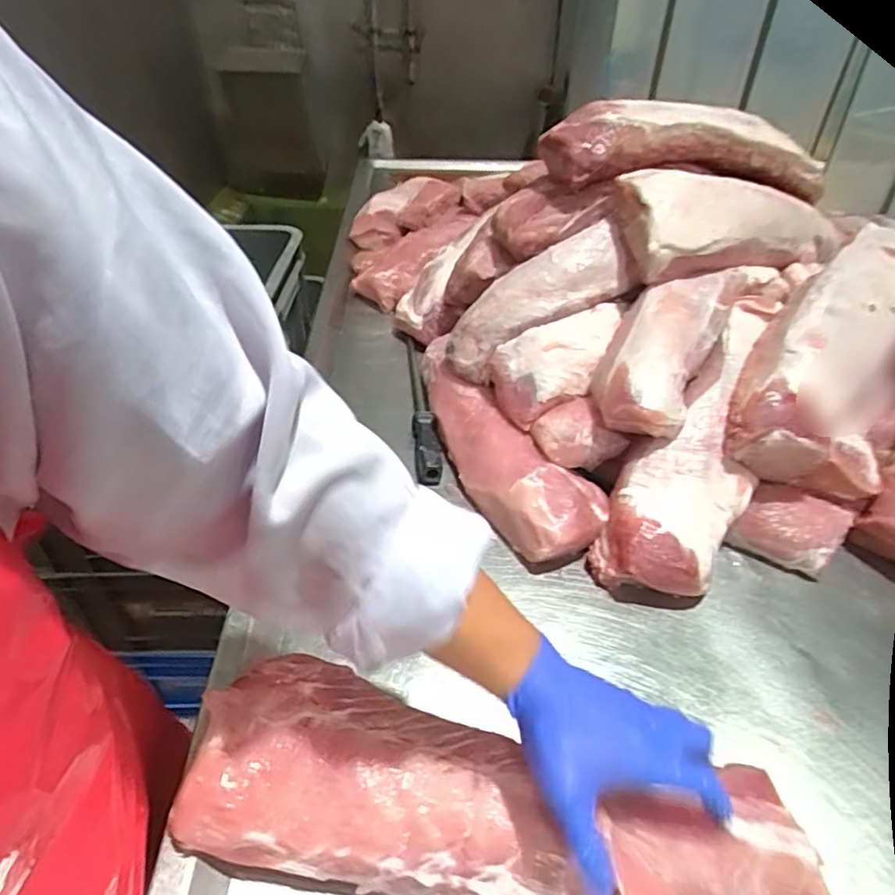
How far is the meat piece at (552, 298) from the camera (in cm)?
82.8
